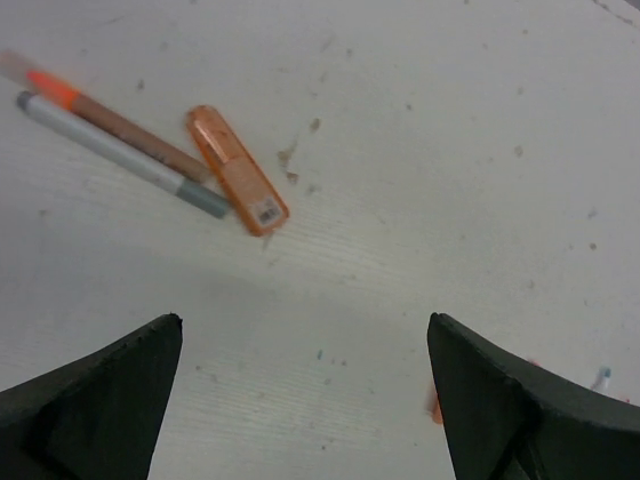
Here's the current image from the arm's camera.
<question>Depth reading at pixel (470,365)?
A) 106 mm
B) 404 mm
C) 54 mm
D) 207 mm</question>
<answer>A</answer>
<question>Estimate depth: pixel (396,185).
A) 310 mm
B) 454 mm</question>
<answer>A</answer>
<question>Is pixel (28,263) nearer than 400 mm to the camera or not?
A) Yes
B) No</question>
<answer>A</answer>
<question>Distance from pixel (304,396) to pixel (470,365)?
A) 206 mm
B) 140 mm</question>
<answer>A</answer>
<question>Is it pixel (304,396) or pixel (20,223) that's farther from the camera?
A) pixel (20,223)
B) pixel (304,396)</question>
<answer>B</answer>
